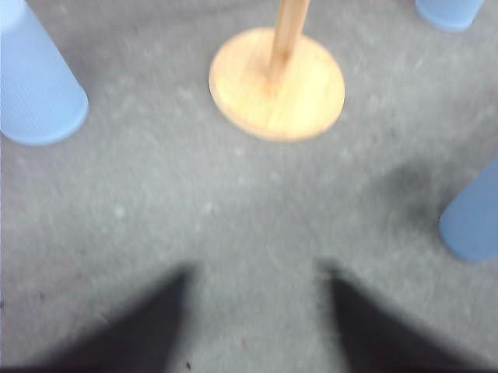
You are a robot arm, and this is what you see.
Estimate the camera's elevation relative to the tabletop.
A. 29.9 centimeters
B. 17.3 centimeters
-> A.
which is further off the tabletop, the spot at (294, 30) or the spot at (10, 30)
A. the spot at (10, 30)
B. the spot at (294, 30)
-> A.
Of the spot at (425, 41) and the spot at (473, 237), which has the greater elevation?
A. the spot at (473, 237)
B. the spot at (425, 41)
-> A.
